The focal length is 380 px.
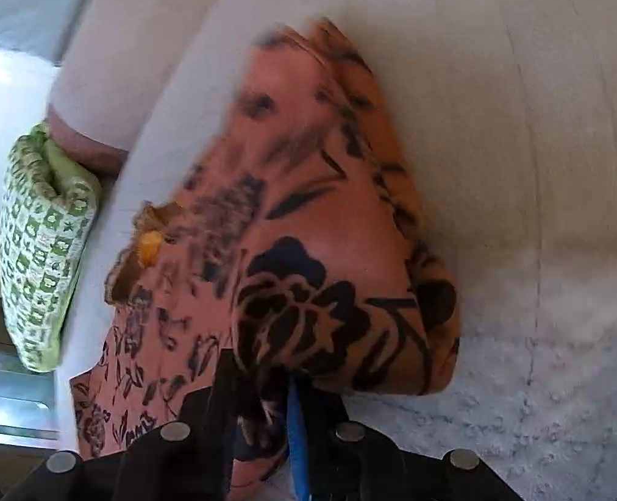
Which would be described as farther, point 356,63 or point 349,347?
point 356,63

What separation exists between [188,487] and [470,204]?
0.146 metres

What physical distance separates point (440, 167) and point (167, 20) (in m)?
0.639

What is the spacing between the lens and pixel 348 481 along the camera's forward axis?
0.068 metres

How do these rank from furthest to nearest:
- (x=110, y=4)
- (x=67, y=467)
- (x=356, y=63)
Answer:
(x=110, y=4) → (x=356, y=63) → (x=67, y=467)

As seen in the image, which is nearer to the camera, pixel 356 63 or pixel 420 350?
pixel 420 350

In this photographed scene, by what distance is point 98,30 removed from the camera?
0.553 metres

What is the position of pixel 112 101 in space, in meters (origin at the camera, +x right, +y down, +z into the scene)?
(-0.395, -0.312, 0.653)

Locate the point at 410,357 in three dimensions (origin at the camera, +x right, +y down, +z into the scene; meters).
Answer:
(0.030, 0.031, 0.104)

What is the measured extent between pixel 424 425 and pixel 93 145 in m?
0.830

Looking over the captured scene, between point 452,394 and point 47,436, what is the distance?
1.394 metres

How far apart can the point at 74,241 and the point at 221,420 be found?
74.4 centimetres

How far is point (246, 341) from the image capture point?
0.102 m

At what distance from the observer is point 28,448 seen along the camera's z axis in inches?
34.87

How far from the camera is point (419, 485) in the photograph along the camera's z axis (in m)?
0.067

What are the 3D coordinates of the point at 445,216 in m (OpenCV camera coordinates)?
(0.062, -0.015, 0.160)

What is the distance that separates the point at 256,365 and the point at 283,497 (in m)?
0.137

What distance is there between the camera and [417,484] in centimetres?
6.7

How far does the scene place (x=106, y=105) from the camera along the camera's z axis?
655mm

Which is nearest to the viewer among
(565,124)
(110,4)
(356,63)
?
(565,124)

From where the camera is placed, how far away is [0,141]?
2.809 feet

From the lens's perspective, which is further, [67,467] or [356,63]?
[356,63]

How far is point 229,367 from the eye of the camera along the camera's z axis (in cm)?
10.4
